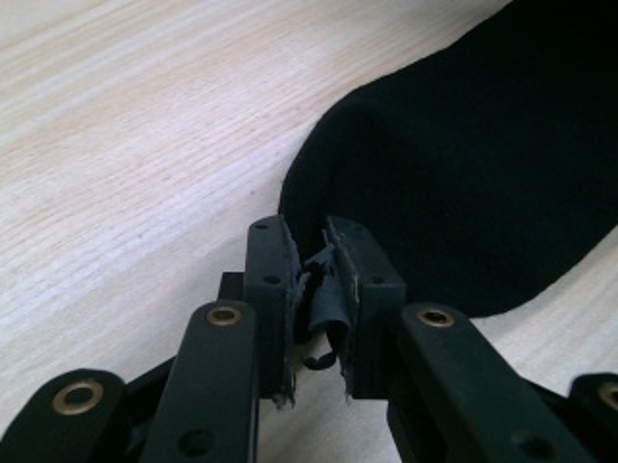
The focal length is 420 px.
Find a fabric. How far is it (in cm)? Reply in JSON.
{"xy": [491, 155], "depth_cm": 12.5}
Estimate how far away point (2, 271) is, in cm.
10.8
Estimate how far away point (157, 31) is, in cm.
14.8
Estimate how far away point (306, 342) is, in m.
0.092
